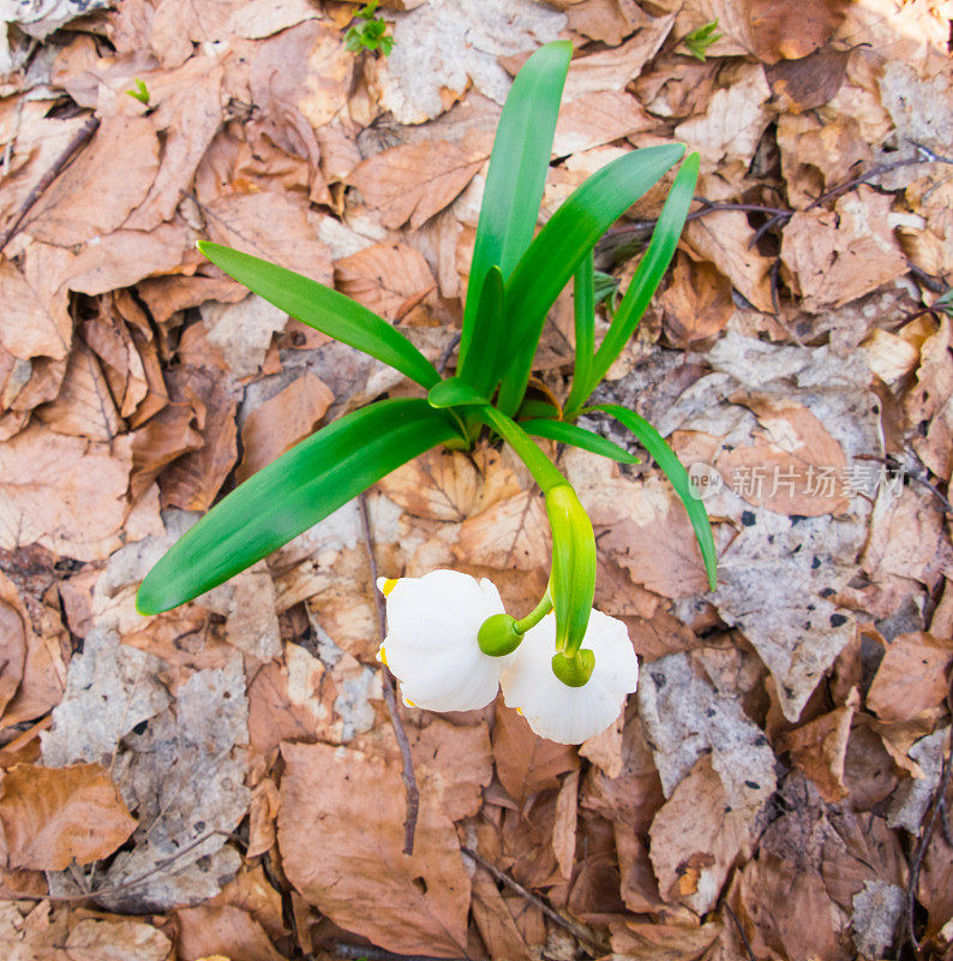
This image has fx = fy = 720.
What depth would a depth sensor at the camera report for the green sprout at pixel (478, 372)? 15.4 cm.
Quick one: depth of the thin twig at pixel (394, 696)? It's 17.8 cm away.
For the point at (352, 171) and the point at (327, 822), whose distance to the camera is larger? The point at (352, 171), I'd say.
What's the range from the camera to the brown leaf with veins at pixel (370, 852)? Around 16.8 cm.
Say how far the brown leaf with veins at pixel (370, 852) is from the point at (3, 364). Close to 15.0 cm.
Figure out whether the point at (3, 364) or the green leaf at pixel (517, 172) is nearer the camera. The closer one is the green leaf at pixel (517, 172).
